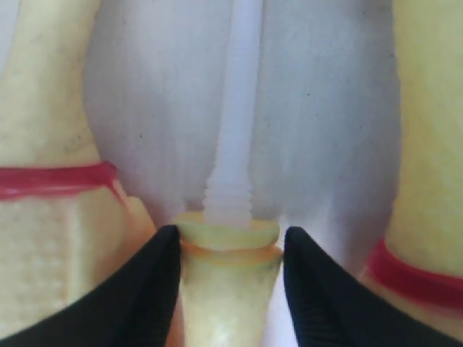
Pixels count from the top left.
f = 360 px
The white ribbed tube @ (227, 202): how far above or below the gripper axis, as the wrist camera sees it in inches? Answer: up: 0.5
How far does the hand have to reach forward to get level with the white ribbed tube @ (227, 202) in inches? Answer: 0.5
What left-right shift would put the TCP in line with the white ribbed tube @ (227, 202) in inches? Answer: left: 0.1
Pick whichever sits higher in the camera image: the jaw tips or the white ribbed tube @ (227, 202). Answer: the white ribbed tube @ (227, 202)
